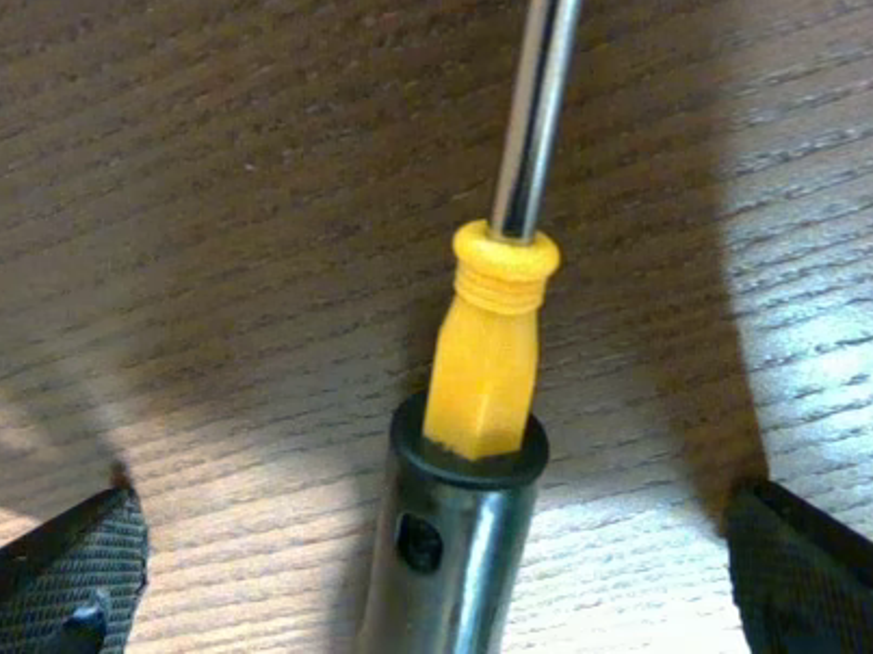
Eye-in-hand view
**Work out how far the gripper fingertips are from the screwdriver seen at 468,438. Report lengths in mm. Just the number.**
25

